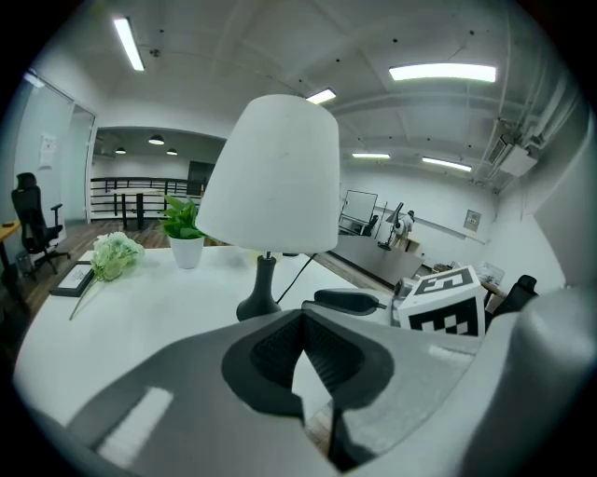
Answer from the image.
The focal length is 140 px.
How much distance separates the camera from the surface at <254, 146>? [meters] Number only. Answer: 0.115
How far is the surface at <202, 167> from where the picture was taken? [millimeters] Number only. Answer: 3360
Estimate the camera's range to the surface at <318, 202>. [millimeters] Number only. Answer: 137
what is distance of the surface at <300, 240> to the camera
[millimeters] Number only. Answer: 130
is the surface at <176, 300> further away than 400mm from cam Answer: no
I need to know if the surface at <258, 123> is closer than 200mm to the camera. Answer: yes
